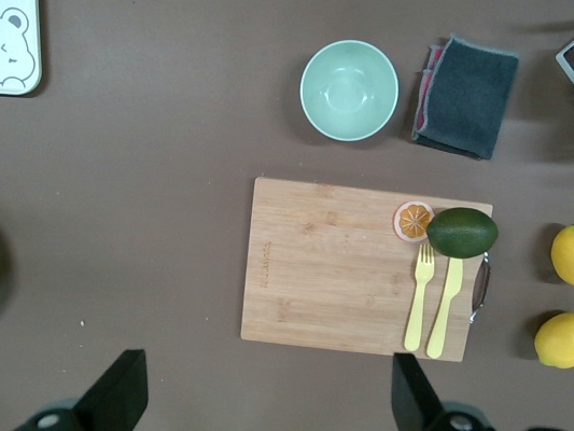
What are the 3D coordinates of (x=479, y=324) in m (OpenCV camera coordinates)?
(0.286, 0.162, 0.607)

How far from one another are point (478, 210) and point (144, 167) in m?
0.455

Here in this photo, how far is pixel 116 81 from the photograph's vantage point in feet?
1.869

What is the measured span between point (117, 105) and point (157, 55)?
0.286ft

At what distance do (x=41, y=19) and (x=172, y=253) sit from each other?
0.360 meters

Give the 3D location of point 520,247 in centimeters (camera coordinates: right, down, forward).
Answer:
(33.5, 4.6, 58.4)

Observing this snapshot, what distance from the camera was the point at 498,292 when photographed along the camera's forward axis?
23.51 inches

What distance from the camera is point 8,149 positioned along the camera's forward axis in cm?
59.3

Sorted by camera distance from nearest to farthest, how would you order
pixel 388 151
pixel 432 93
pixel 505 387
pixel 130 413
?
pixel 130 413 < pixel 432 93 < pixel 388 151 < pixel 505 387

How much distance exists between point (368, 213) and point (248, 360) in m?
0.287

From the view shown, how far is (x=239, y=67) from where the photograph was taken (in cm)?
55.9

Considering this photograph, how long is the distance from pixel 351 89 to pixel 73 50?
378 millimetres

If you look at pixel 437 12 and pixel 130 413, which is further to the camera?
pixel 437 12

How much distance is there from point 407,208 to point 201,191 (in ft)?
0.940

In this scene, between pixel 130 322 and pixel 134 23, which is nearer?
pixel 134 23

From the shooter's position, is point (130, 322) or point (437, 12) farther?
point (130, 322)

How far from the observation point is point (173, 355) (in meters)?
0.638

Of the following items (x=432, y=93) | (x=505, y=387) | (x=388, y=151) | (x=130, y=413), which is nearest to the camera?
(x=130, y=413)

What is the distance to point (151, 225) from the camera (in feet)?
1.979

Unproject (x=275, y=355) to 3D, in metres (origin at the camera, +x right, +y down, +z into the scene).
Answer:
(-0.018, 0.210, 0.630)

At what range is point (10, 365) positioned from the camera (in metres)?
0.653

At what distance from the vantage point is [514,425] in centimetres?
63.4

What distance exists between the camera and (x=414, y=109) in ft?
1.828
